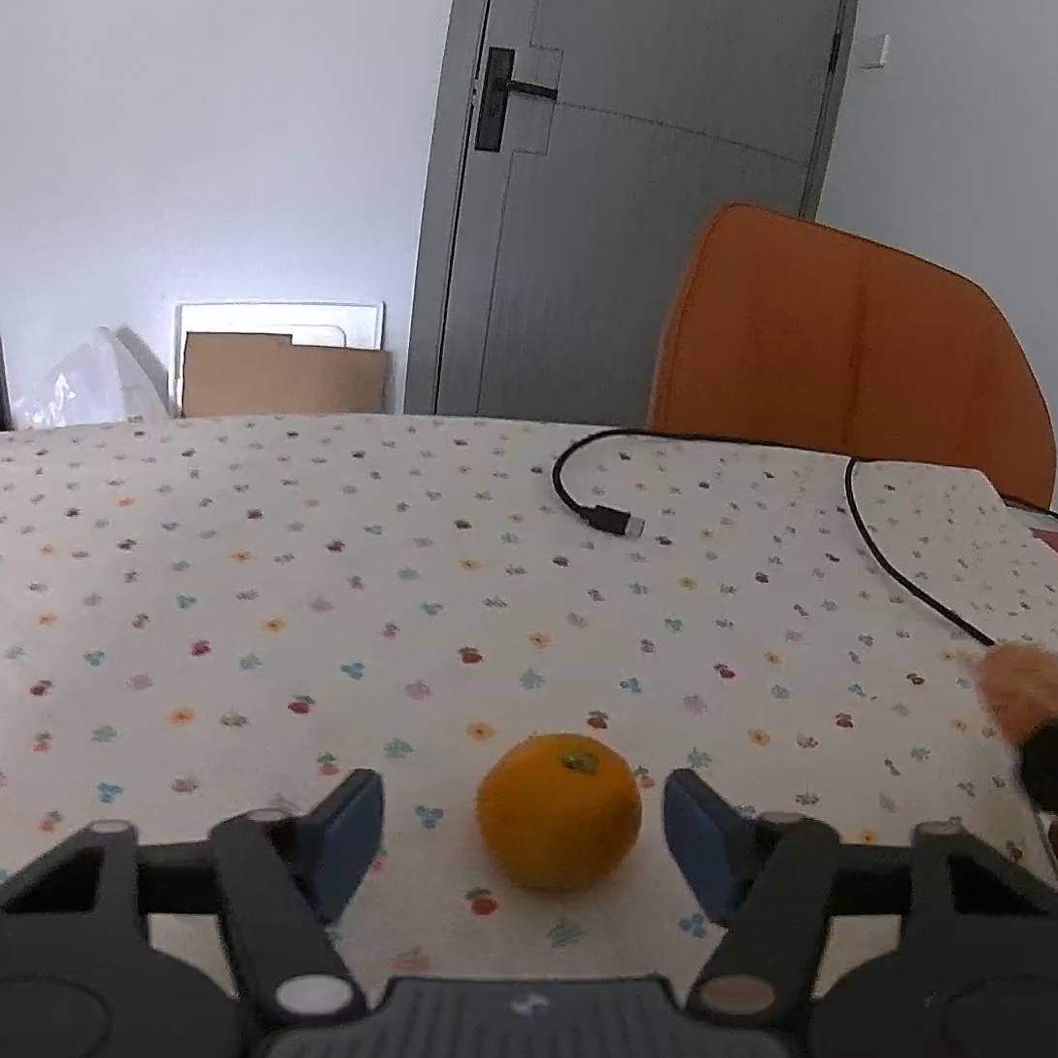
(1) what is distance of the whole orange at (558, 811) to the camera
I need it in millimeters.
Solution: 158 millimeters
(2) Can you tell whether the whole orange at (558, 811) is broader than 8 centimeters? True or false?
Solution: false
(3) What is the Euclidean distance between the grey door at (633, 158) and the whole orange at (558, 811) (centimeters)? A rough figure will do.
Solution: 155 centimeters
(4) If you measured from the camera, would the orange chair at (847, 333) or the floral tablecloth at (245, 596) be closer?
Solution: the floral tablecloth
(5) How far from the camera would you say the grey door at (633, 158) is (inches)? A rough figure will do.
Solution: 52 inches
